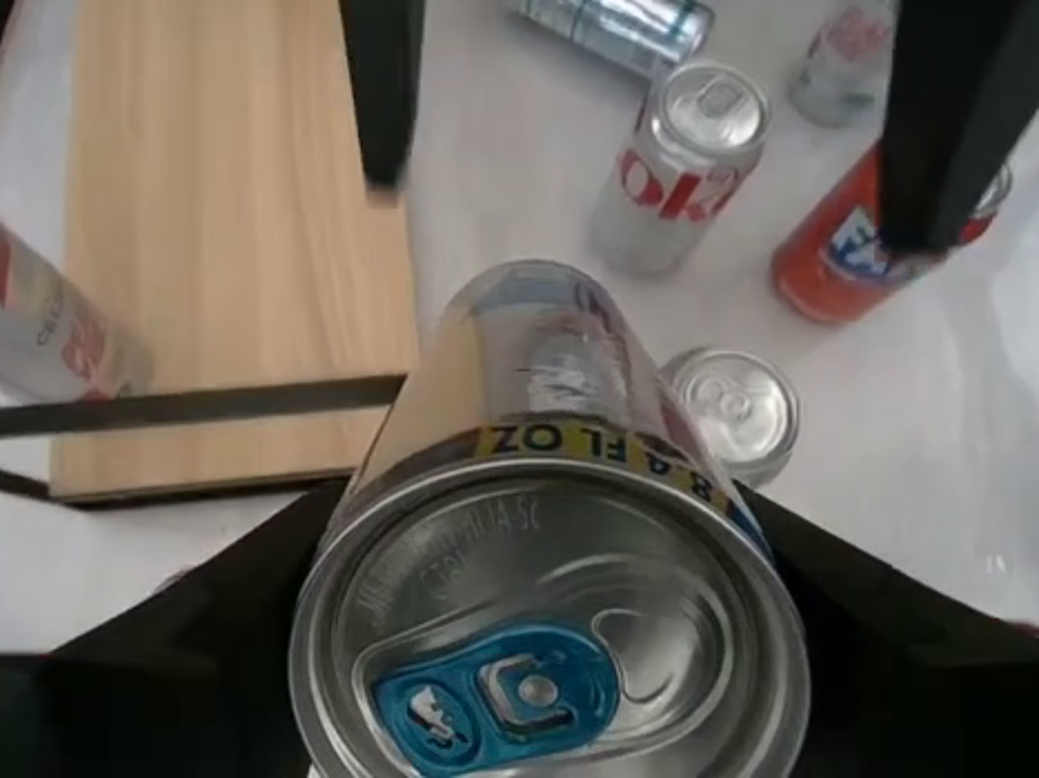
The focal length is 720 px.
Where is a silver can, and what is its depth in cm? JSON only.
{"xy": [546, 630], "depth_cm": 7.0}
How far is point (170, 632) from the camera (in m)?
0.06
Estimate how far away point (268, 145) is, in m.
0.42
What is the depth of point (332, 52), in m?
0.44
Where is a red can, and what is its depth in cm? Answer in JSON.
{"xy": [837, 274], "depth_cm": 37.8}
